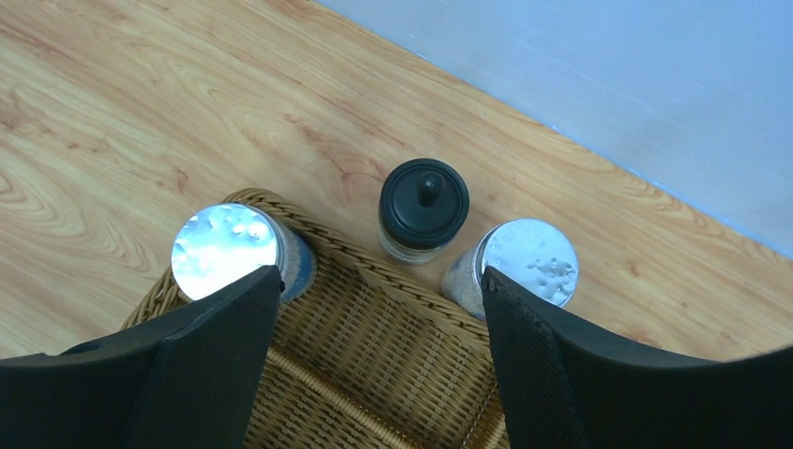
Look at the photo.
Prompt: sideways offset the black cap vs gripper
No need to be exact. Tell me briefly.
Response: Around 1 inch right.

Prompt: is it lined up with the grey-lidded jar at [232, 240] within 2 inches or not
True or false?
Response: false

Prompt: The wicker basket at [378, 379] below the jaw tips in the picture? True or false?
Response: True.

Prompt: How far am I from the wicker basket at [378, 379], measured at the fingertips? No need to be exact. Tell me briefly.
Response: Around 9 inches, I'd say.

